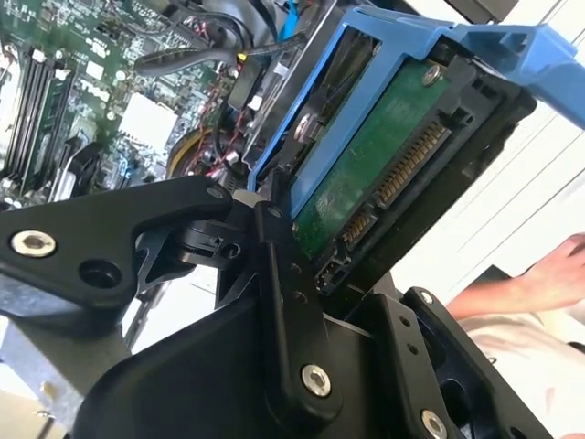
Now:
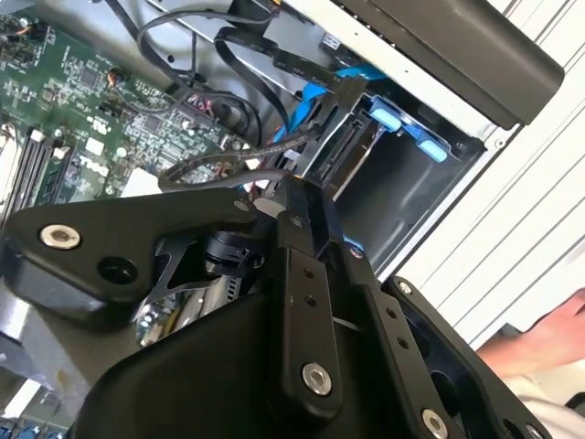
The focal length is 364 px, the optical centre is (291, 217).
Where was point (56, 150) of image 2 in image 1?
[57, 71]
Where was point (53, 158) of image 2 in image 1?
[55, 79]
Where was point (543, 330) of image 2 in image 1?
[533, 274]
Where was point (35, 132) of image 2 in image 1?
[36, 52]
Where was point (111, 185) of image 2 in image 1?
[112, 110]
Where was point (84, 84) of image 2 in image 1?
[81, 4]
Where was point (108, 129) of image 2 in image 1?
[107, 52]
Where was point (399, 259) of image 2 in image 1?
hidden
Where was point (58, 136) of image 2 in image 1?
[59, 58]
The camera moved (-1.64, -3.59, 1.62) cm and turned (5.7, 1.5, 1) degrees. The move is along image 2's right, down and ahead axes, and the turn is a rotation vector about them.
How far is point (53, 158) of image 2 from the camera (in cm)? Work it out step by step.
In image 1: (55, 79)
Lens distortion: small
With the camera's turn undone = (55, 79) rotated by (-5.7, -1.5, -1) degrees = (47, 121)
Disparity in y = 121 - 158 = -37 px
Pixels from centre = 121 - 217 = -96 px
Depth = (focal length * move down - pixels from centre * move ahead) / disparity = (364 * (-3.59) - (-96) * 1.62) / (-37) = (-1306.76 - (-155.52)) / (-37) = -1151.24 / (-37) = 31.1 cm
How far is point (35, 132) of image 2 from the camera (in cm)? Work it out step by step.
In image 1: (36, 52)
Lens distortion: small
With the camera's turn undone = (36, 52) rotated by (-5.7, -1.5, -1) degrees = (29, 96)
Disparity in y = 96 - 132 = -36 px
Pixels from centre = 96 - 217 = -121 px
Depth = (focal length * move down - pixels from centre * move ahead) / disparity = (364 * (-3.59) - (-121) * 1.62) / (-36) = (-1306.76 - (-196.02)) / (-36) = -1110.74 / (-36) = 30.9 cm
